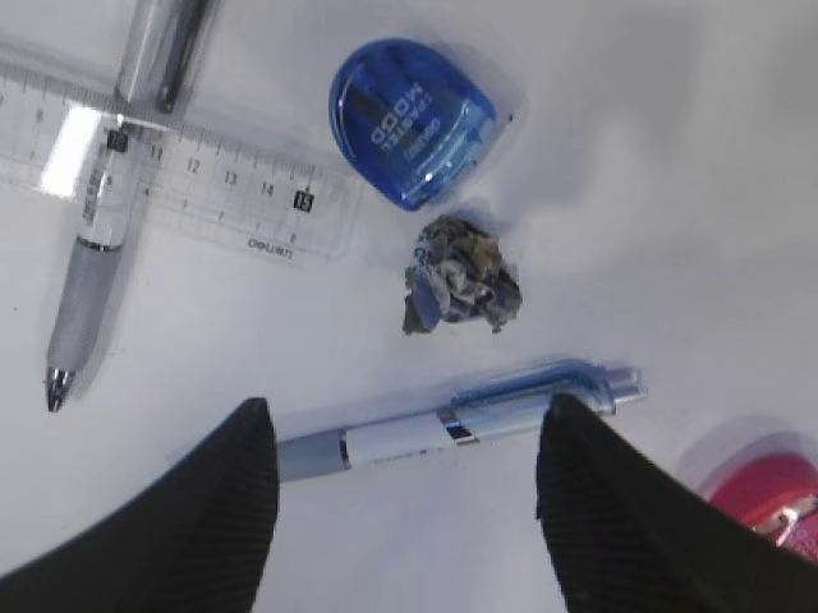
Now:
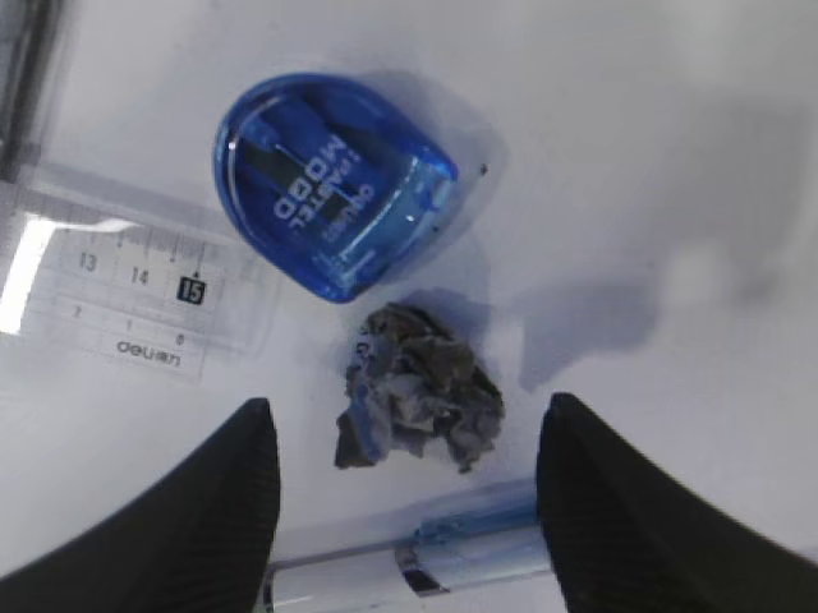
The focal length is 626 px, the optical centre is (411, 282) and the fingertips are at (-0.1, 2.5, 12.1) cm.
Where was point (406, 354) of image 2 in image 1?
[455, 250]
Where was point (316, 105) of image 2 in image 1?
[400, 63]
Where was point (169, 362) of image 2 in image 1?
[284, 255]
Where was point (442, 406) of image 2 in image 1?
[480, 287]
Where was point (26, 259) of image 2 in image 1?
[187, 175]
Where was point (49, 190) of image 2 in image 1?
[203, 123]
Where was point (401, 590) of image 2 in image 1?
[443, 439]
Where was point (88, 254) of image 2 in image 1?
[231, 172]
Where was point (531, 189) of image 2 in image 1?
[545, 132]
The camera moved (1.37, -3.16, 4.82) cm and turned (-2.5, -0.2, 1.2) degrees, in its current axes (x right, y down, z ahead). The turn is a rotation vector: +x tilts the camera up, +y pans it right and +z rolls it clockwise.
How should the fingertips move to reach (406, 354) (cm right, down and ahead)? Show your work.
Same point in image 1: (455, 250)
Lens distortion: small
With the camera's turn undone = (455, 250) rotated by (2.5, 0.2, -1.2) degrees = (456, 222)
Parallax in y = 222 - 354 = -132 px
Pixels from centre = 222 - 282 = -60 px
Depth = (focal length × move down - pixels from centre × move ahead) / parallax = (626 × (-3.16) - (-60) × 4.82) / (-132) = (-1978.16 - (-289.2)) / (-132) = -1688.96 / (-132) = 12.8 cm
Right of the camera = (x - centre x) × depth / focal length = (406 - 411) × 12.8 / 626 = -0.1 cm
Down from the camera = (y - centre y) × depth / focal length = (354 - 282) × 12.8 / 626 = 1.5 cm
From the fingertips = (right, down, depth) - fingertips = (-0.1, 1.5, 12.8) - (-0.1, 2.5, 12.1) = (0.0, -1.0, 0.7) cm
Between the fingers? maybe
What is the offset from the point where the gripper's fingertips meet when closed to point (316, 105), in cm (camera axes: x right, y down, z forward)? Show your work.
Same point in image 1: (400, 63)
Lens distortion: small
With the camera's turn undone = (400, 63) rotated by (2.5, 0.2, -1.2) degrees = (397, 32)
Parallax in x = 397 - 316 = 81 px
Pixels from centre = 397 - 411 = -14 px
Depth = (focal length × move right - pixels from centre × move ahead) / parallax = (626 × 1.37 - (-14) × 4.82) / 81 = (857.62 - (-67.48)) / 81 = 925.1 / 81 = 11.4 cm
Right of the camera = (x - centre x) × depth / focal length = (316 - 411) × 11.4 / 626 = -1.7 cm
Down from the camera = (y - centre y) × depth / focal length = (105 - 282) × 11.4 / 626 = -3.2 cm
From the fingertips = (right, down, depth) - fingertips = (-1.7, -3.2, 11.4) - (-0.1, 2.5, 12.1) = (-1.6, -5.7, -0.7) cm
Between the fingers? no
